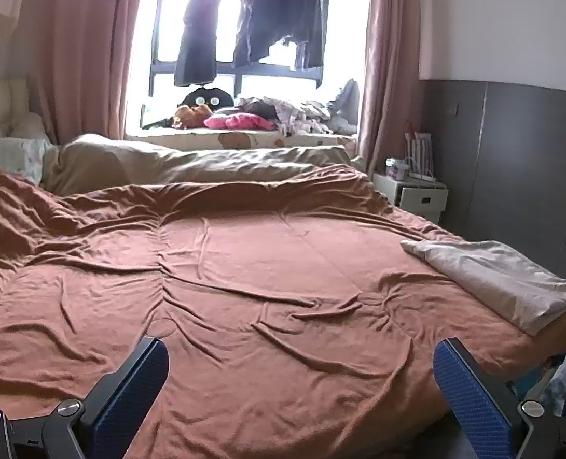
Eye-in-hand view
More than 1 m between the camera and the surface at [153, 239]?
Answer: No.
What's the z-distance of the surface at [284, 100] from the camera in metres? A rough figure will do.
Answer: 1.9 m.
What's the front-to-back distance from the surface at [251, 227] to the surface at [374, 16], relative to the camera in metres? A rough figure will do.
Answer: 0.7 m.
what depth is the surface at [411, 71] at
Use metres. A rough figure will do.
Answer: 1.8 m.
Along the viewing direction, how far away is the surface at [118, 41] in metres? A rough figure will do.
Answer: 1.3 m.
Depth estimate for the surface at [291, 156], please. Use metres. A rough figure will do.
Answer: 1.4 m.
